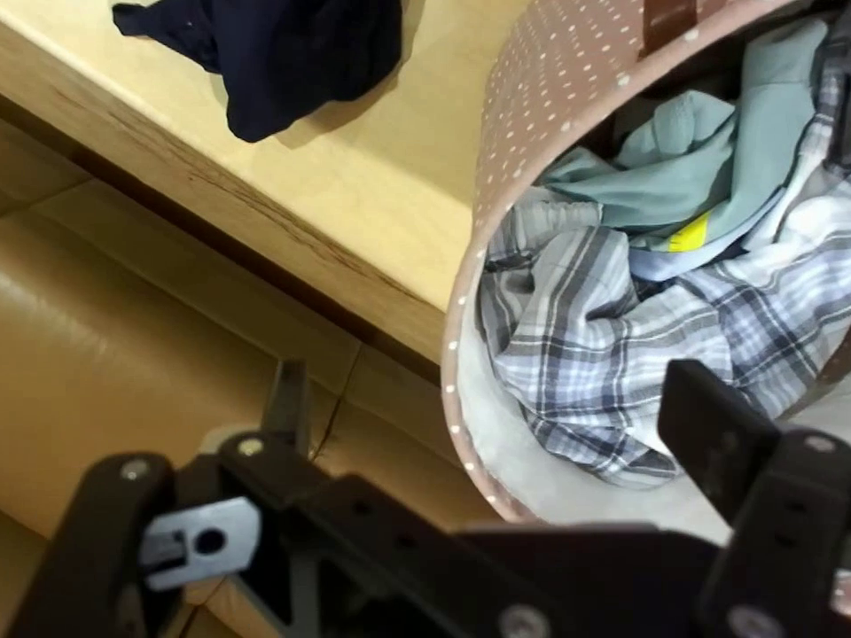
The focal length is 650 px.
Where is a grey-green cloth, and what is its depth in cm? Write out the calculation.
Pixel: (704, 160)
Endpoints: (677, 96), (750, 216)
Apparent size = sqrt((750 - 677)^2 + (216 - 96)^2) = 140 px
True size: about 8.9 cm
Distance = focal length * true size / apparent size = 650 * 8.9 / 140 = 41.3 cm
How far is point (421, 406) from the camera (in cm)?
117.2
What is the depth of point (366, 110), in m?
0.722
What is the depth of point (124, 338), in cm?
93.6
